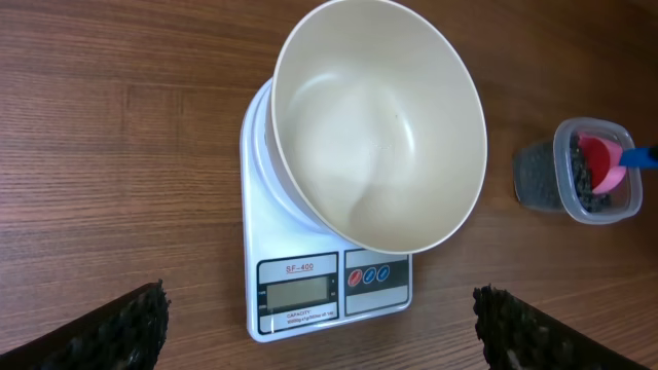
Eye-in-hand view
Prompt: Is point (522, 16) more than 70 centimetres from where the picture was taken?
A. No
B. Yes
Response: A. No

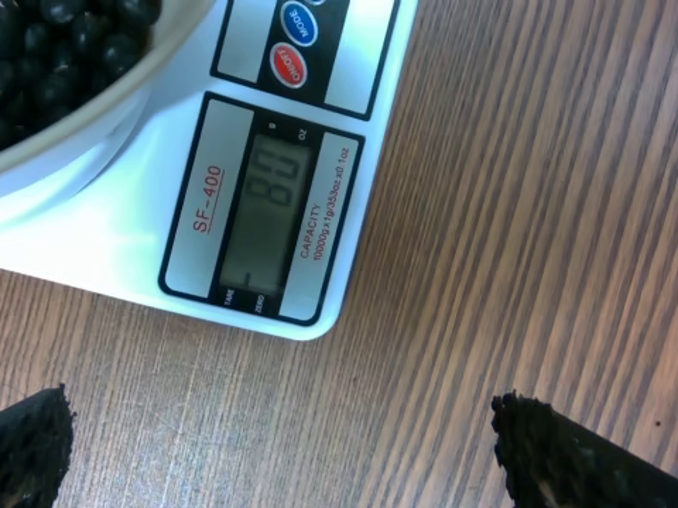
Prompt: Is point (342, 181) more than 10 centimetres from where the picture was taken?
A. No
B. Yes
Response: B. Yes

